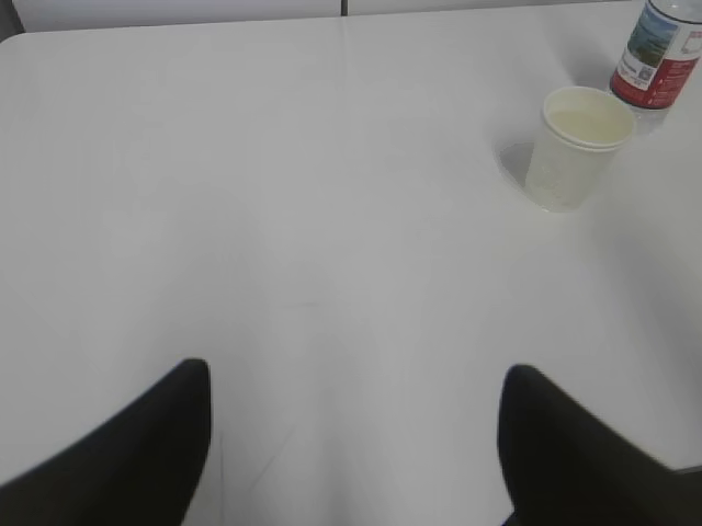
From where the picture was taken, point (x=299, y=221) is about 45.1 centimetres away.
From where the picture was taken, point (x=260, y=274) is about 41.5 centimetres away.
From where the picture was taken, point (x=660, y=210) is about 46.9 centimetres away.
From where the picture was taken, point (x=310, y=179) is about 48.5 centimetres away.
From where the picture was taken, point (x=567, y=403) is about 9.9 centimetres away.
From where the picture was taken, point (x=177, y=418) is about 9.8 centimetres away.
